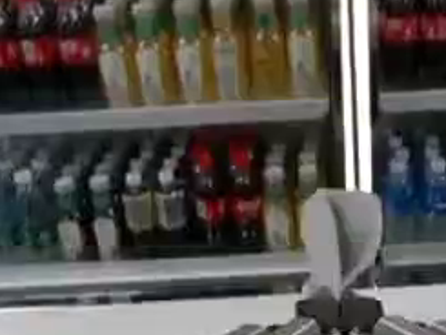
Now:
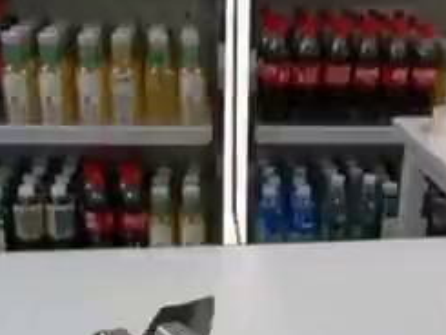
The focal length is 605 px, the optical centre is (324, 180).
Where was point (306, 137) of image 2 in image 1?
[440, 103]
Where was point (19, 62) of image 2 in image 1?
[114, 40]
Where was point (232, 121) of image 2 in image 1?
[351, 87]
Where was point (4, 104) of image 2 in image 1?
[103, 87]
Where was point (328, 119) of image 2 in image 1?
out of view
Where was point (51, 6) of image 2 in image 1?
out of view
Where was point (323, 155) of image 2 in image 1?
out of view
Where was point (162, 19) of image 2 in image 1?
out of view
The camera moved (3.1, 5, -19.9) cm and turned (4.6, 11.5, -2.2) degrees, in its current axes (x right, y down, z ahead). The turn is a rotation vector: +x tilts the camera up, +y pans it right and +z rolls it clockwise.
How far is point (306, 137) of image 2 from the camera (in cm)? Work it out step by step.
Match in image 1: (440, 103)
Lens distortion: small
Without the rotation = (440, 103) rotated by (-4.6, -11.5, 2.2) degrees = (319, 155)
Parallax in y = 155 − 137 = 18 px
Pixels from centre = 155 − 180 = -25 px
Depth = (focal length × move down − pixels from centre × move ahead) / parallax = (605 × 5 − (-25) × (-19.9)) / 18 = (3025 − 497.5) / 18 = 2527.5 / 18 = 140.4 cm
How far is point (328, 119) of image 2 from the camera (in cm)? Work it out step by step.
Match in image 1: out of view, so can't triangulate
Estimated depth ≈ 142.1 cm
